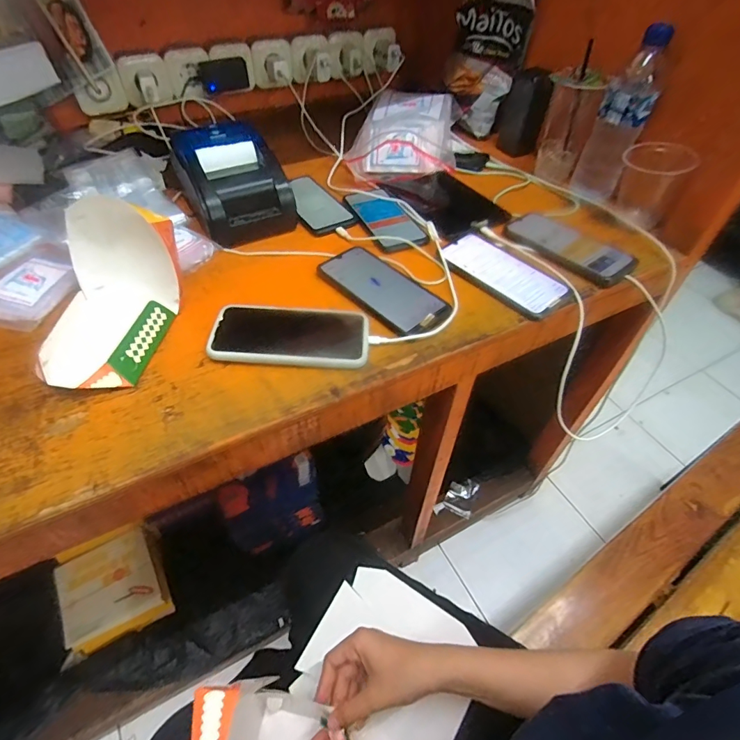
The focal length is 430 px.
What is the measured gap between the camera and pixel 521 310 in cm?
52.9

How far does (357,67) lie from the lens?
3.049 feet

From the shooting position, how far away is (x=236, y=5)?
830 mm

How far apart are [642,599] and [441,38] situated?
125.5 centimetres

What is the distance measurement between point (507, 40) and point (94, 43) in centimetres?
73.0

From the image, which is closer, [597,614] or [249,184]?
[249,184]

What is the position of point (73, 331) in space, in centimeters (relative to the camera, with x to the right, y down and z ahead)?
(-30.9, -4.0, 43.8)

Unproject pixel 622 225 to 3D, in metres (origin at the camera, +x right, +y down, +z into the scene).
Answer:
(0.392, -0.225, 0.676)

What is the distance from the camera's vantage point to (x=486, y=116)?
85.2 cm

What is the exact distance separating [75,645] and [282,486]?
521 millimetres

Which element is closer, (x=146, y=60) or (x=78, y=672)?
(x=146, y=60)

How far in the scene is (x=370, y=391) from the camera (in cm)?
45.0

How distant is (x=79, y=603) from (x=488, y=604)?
91.4 cm

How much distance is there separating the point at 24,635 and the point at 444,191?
126.6 centimetres

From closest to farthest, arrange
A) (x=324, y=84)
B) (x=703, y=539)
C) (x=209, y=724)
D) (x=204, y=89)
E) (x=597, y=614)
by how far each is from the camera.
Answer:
1. (x=209, y=724)
2. (x=597, y=614)
3. (x=703, y=539)
4. (x=204, y=89)
5. (x=324, y=84)

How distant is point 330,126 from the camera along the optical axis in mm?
905

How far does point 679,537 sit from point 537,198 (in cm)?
61.9

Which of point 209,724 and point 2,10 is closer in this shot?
point 209,724

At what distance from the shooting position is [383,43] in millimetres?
938

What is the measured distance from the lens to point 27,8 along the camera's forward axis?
67.3 cm

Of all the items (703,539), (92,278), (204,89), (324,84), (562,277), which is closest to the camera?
(92,278)

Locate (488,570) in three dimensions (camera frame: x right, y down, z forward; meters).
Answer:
(0.305, 0.518, 1.134)

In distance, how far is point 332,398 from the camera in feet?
1.426
